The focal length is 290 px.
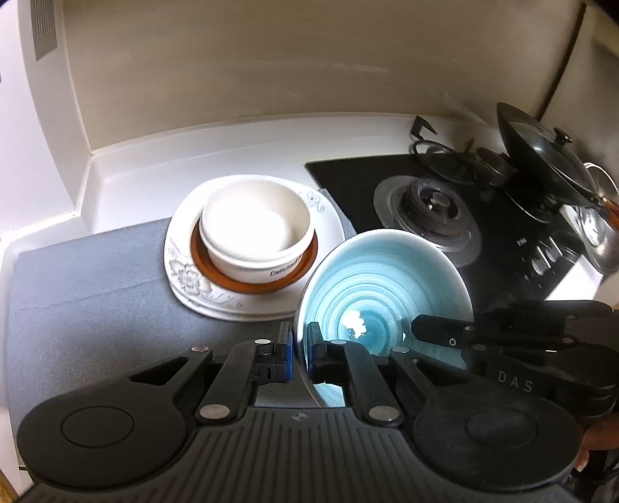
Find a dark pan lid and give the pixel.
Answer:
(549, 151)

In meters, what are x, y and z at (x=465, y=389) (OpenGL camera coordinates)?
(0.044, -0.036, -0.063)

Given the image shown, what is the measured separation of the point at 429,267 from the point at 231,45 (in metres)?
0.41

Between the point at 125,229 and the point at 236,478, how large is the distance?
381 millimetres

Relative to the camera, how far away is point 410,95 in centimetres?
54.7

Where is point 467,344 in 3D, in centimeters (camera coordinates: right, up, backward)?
(9.5, -5.0, -14.1)

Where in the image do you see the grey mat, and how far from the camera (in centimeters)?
(85, 294), 27.3 centimeters

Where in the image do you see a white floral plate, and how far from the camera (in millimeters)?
(186, 271), 292 millimeters

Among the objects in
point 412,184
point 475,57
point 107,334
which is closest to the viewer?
point 107,334

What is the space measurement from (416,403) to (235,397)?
48mm

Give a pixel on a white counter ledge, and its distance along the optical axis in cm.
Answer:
(155, 166), 43.4 cm

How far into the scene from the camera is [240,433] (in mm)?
52

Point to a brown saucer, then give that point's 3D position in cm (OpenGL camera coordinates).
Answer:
(252, 286), at (-5.3, -3.0, -30.0)

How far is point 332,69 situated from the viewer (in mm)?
440

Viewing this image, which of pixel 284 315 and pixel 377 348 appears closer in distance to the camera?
pixel 377 348

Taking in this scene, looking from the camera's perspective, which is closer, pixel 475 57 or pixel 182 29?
pixel 182 29

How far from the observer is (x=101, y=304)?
273 millimetres

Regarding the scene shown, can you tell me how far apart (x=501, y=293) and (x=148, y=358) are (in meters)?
0.49

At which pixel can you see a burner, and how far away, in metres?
(430, 213), 0.394 metres

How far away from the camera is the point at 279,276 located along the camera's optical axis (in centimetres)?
30.4

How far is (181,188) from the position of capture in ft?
1.35

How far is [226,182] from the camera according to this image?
37.1 cm

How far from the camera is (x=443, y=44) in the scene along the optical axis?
0.44 m
